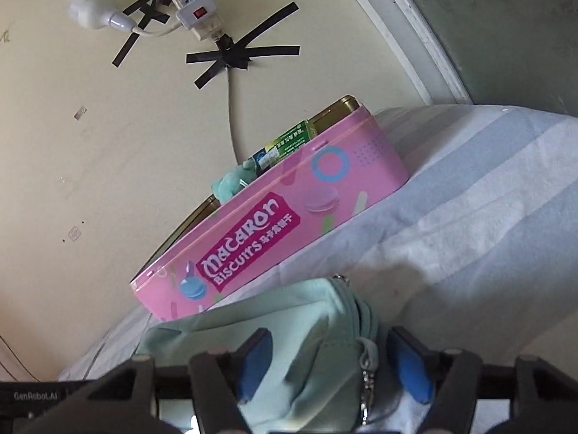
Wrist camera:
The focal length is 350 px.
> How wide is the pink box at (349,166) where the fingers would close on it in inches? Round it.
3 inches
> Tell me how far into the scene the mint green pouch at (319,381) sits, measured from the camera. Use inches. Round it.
5 inches
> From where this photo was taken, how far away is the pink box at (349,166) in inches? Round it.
10 inches
